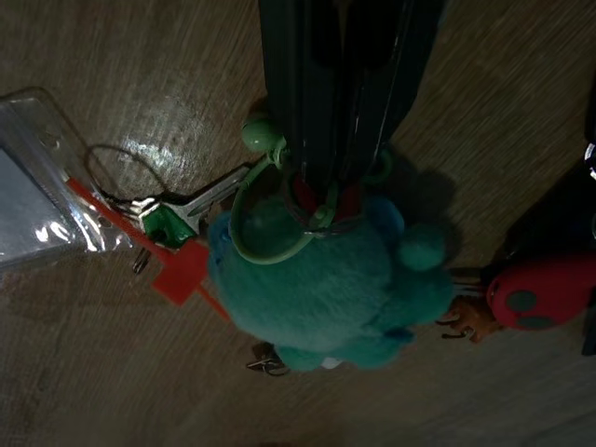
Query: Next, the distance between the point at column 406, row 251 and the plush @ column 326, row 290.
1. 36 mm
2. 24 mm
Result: 1.
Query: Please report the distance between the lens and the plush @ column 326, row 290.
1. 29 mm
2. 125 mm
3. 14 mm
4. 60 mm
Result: 2.
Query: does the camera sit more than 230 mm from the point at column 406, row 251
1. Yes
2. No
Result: 2.
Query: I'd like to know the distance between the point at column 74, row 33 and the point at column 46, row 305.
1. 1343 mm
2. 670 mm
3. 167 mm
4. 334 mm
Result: 3.
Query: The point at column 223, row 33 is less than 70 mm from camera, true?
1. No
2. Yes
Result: 1.
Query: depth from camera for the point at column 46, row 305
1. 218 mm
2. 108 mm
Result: 1.
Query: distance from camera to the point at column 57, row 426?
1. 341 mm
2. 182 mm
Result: 1.
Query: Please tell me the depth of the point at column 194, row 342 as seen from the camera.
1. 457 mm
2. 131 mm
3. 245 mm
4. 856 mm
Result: 3.
